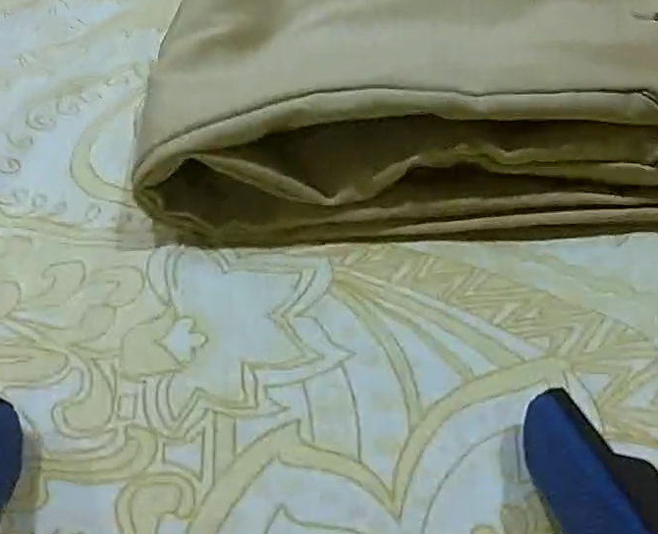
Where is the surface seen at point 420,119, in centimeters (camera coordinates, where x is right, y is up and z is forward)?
(2.3, 3.6, 14.6)

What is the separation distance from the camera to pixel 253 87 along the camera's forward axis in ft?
0.500

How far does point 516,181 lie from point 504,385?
2.35 inches

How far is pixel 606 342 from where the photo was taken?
13.7cm

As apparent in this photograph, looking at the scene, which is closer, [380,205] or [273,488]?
[273,488]

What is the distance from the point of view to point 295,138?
147 millimetres

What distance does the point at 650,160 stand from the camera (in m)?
0.155

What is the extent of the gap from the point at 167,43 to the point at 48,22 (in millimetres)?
109

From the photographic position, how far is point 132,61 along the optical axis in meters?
0.223

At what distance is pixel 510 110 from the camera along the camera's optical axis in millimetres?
142

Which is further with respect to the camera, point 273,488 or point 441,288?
point 441,288

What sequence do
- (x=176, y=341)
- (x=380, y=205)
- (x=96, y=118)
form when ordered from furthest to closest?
(x=96, y=118)
(x=380, y=205)
(x=176, y=341)

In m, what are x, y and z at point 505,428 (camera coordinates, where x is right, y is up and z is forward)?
(0.037, -0.034, 0.121)

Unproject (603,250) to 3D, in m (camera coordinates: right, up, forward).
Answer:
(0.078, 0.004, 0.160)

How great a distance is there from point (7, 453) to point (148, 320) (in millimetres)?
47

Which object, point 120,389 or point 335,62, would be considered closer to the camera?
point 120,389

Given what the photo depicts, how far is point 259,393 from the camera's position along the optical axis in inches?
4.88

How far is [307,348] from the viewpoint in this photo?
5.22 inches

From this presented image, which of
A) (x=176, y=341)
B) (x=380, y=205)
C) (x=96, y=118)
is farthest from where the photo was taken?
(x=96, y=118)

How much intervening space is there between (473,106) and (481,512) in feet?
0.301

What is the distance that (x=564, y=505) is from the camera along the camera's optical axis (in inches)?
3.78

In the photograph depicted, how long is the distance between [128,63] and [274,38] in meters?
0.060

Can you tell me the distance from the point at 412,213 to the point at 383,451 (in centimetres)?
6.5
